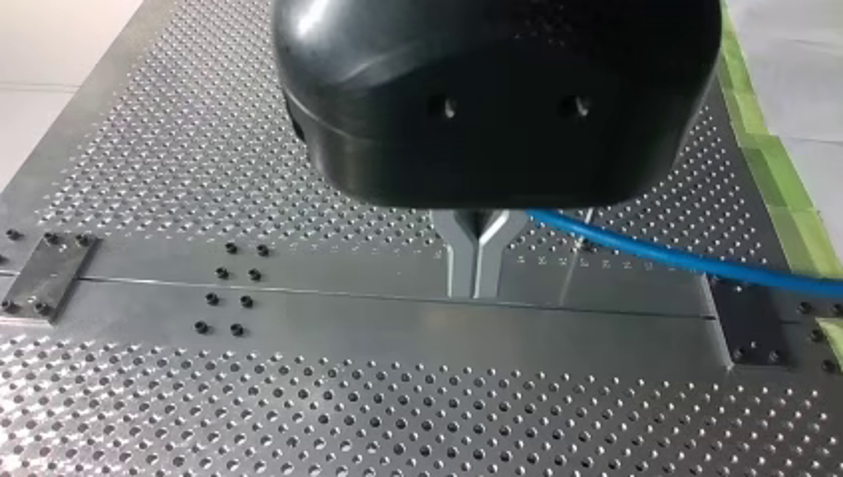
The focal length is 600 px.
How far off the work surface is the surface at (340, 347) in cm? around 0.0cm
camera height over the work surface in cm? around 43.9cm
